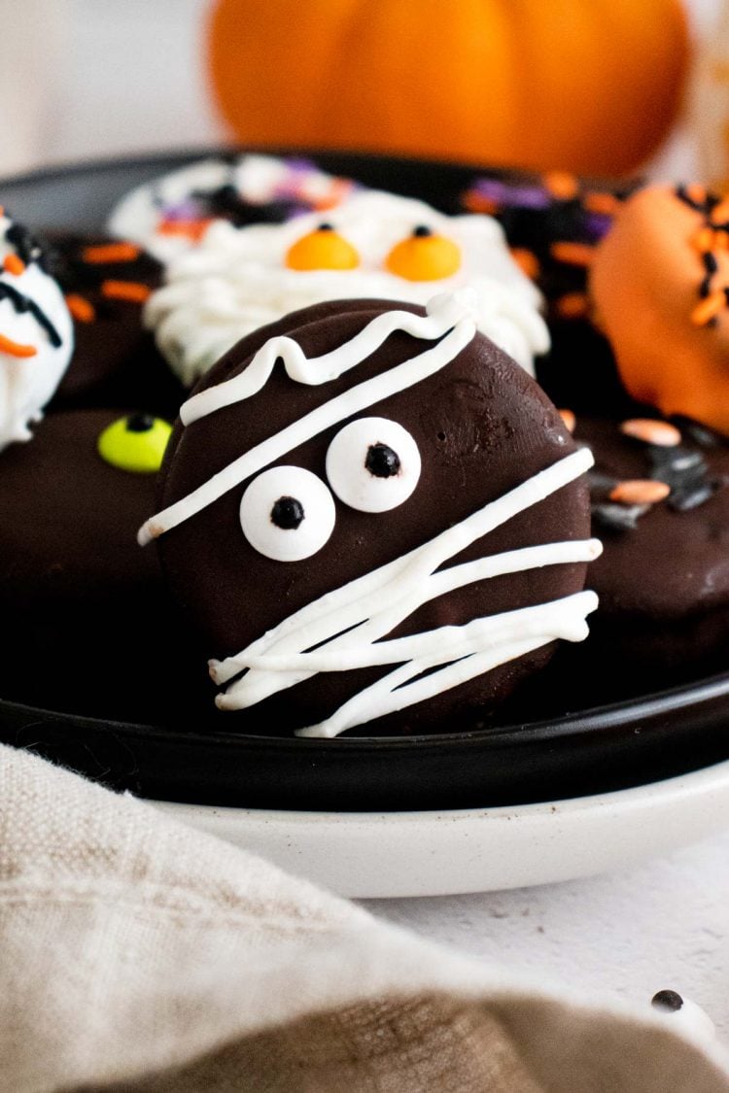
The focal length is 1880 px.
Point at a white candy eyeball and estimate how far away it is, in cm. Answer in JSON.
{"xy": [288, 514], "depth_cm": 21.7}
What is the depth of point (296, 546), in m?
0.219
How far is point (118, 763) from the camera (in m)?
0.211
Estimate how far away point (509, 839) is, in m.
0.216
